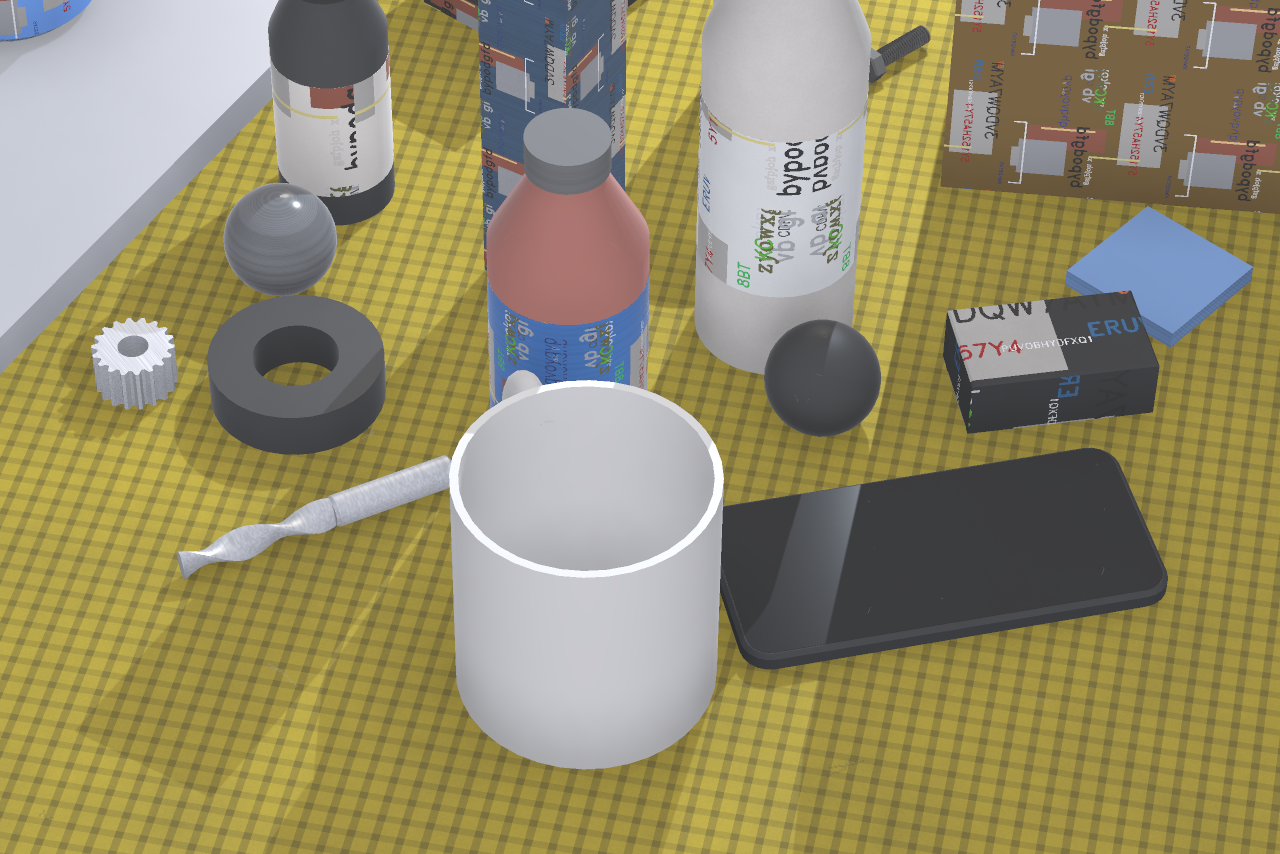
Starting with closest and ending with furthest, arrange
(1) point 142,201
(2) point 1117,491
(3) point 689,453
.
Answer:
(3) point 689,453 < (2) point 1117,491 < (1) point 142,201

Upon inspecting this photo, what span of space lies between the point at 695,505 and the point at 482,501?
7.3cm

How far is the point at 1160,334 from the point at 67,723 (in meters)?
0.437

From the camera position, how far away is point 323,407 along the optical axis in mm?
1425

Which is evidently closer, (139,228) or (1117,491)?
(1117,491)

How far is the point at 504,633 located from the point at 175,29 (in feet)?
1.283

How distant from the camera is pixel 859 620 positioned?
1369 mm

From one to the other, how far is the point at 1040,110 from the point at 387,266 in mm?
258

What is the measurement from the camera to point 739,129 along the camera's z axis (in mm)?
1387

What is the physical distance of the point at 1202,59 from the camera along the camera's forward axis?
148.1 cm

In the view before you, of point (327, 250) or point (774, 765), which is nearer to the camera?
point (774, 765)

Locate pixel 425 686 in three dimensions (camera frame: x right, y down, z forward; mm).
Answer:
(-74, 90, 1356)

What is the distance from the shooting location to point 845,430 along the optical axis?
143.0cm

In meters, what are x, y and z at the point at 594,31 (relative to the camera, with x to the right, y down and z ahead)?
(-0.016, -0.143, 1.418)

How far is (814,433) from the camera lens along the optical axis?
4.688 feet

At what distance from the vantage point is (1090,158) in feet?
4.993

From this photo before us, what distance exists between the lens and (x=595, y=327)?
1.357m
